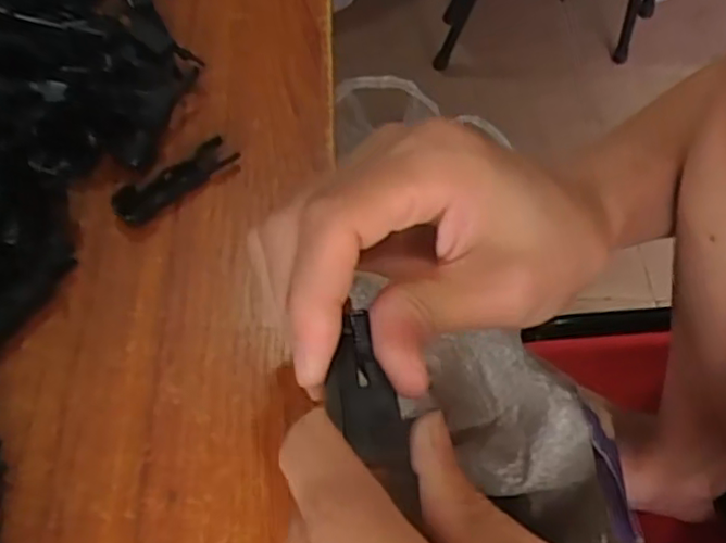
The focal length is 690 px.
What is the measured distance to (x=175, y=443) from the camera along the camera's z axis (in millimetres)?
232

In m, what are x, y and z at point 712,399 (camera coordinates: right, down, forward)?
(0.154, 0.056, 0.306)

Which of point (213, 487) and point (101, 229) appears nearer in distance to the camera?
point (213, 487)

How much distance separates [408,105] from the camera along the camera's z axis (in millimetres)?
858

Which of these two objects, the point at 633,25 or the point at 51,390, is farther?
the point at 633,25

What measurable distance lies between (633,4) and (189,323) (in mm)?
1216

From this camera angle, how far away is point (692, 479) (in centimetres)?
37.8

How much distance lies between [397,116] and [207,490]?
27.61 inches

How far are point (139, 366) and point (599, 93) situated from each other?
1.239 m

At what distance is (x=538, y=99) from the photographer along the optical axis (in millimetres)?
1285

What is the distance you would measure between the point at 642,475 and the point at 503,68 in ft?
3.255

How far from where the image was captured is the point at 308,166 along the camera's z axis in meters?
0.302

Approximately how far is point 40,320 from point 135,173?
7.3cm

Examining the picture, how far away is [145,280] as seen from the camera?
10.44 inches

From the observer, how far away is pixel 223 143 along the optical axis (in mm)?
300

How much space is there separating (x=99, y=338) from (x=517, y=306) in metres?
0.151

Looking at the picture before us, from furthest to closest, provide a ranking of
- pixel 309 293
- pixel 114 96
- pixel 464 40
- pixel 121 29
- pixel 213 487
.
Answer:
1. pixel 464 40
2. pixel 121 29
3. pixel 114 96
4. pixel 213 487
5. pixel 309 293

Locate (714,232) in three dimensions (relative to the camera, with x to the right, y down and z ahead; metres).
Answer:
(0.120, -0.013, 0.236)

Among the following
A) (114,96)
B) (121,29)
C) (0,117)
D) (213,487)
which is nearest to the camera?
(213,487)

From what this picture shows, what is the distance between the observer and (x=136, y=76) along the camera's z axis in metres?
0.295

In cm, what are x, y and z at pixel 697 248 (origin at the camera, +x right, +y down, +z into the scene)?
(12.3, -0.9, 25.5)

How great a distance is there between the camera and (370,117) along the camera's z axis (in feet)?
2.751

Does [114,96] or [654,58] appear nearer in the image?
[114,96]
